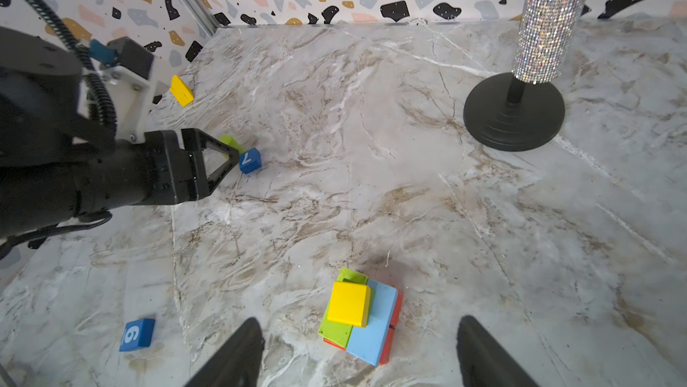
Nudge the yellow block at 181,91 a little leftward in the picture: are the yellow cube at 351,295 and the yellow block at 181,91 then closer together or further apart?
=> further apart
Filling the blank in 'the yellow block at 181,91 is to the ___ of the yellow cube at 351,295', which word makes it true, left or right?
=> left
